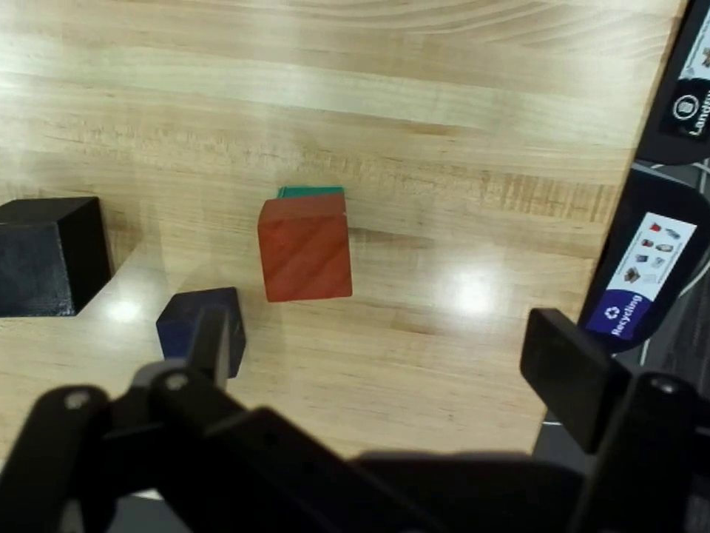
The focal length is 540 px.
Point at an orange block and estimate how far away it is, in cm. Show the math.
Pixel: (302, 223)
Endpoints: (260, 251), (348, 244)
Size in pixels = sqrt((348 - 260)^2 + (251 - 244)^2) = 88 px
True size: about 4.7 cm
Depth = focal length * true size / size in pixels = 540 * 4.7 / 88 = 28.8 cm
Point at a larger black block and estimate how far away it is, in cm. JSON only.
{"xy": [35, 241], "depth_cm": 34.3}
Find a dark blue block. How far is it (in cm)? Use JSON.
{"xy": [177, 320], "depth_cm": 37.4}
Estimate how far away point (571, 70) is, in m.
0.343
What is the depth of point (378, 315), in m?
0.413
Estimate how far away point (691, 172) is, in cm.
126.3
